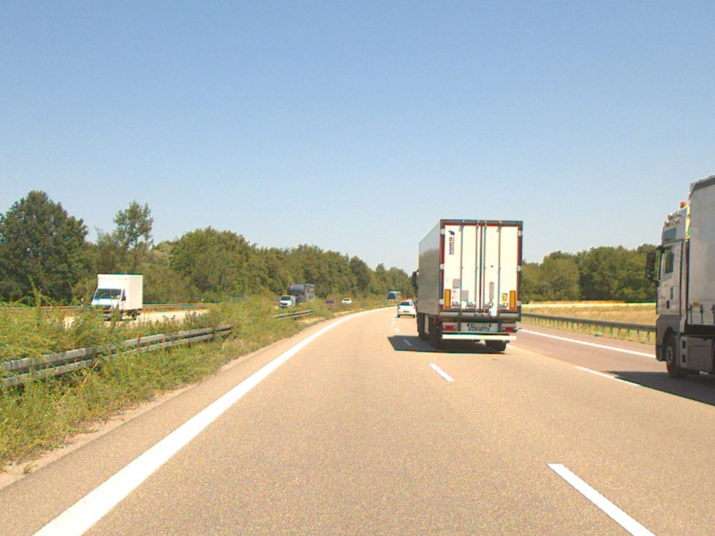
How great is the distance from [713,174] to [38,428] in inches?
605

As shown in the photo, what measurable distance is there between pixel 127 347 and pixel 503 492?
10853mm

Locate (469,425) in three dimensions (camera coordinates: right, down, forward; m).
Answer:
(1.40, 1.88, 13.76)

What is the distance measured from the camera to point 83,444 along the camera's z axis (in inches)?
456

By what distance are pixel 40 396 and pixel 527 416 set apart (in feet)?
20.9

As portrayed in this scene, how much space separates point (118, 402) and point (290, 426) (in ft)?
9.66

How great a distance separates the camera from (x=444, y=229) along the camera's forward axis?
33.6 metres

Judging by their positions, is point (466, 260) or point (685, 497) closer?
point (685, 497)

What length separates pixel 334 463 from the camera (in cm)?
1041

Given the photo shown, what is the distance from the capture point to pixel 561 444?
12.1 m

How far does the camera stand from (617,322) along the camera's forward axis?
56.5 metres

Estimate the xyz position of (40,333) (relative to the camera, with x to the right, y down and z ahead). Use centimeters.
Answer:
(-423, 83, 1477)

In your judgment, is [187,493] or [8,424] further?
[8,424]

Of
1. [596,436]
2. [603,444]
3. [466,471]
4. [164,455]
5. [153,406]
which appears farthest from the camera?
[153,406]

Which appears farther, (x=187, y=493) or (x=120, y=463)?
(x=120, y=463)

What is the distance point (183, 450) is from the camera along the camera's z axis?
36.9ft

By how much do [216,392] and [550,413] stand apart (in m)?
5.68

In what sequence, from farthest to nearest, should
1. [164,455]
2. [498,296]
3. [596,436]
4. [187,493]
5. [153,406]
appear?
[498,296], [153,406], [596,436], [164,455], [187,493]

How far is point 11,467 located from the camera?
32.8ft

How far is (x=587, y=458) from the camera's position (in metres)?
11.0

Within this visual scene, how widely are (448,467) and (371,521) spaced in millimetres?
2771

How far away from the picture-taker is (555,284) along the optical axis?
3367 centimetres

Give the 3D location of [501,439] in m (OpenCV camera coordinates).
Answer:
(1.62, 1.83, 12.38)
